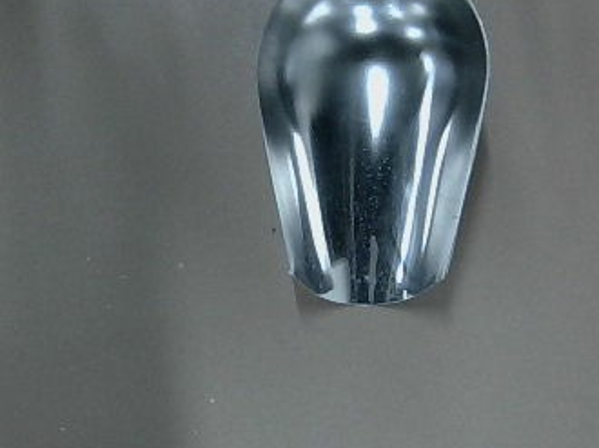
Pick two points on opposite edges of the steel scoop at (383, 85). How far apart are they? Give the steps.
Physical size: about 9.6 cm
Edge pixels: (258, 85), (487, 85)
Size in pixels = 487 - 258 = 229 px
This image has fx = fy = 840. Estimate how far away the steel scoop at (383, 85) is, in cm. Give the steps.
Distance = focal length * physical size / size in pixels = 840 * 9.6 / 229 = 35.2 cm
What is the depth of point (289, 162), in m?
0.360
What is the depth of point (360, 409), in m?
0.383
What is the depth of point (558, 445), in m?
0.379
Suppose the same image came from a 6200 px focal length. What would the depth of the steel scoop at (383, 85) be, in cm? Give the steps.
Distance = focal length * physical size / size in pixels = 6200 * 9.6 / 229 = 259.9 cm
